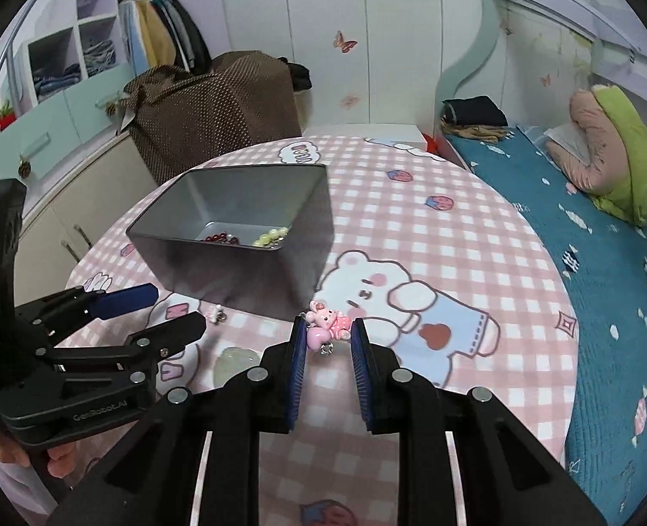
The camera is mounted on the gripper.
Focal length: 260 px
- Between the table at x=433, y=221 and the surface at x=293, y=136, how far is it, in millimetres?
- Roughly 976 mm.
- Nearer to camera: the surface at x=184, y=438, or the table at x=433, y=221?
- The surface at x=184, y=438.
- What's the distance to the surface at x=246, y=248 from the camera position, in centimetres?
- Roughly 13.0 cm.
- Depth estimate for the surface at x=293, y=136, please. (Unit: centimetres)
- Roughly 103.5 cm.
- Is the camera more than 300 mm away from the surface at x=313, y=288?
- No.
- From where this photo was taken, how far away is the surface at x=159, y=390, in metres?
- Roughly 0.143 m.
